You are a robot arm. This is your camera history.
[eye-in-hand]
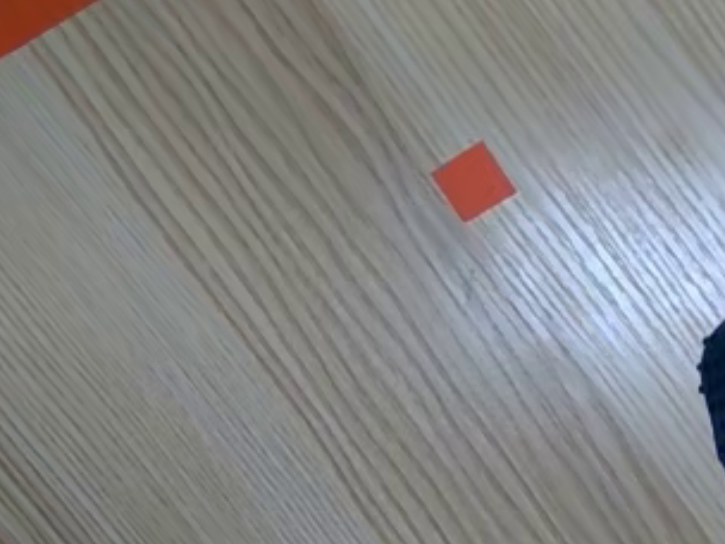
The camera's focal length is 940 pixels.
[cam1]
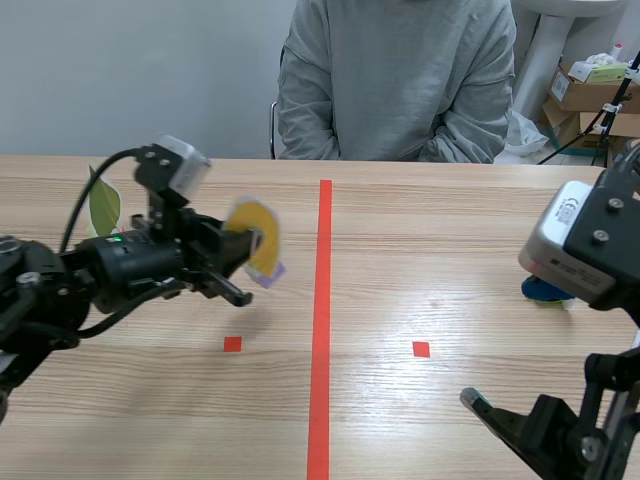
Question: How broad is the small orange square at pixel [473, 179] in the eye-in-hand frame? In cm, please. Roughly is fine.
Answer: 2 centimetres

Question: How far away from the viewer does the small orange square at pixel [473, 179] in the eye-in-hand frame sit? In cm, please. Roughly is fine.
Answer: 29 centimetres

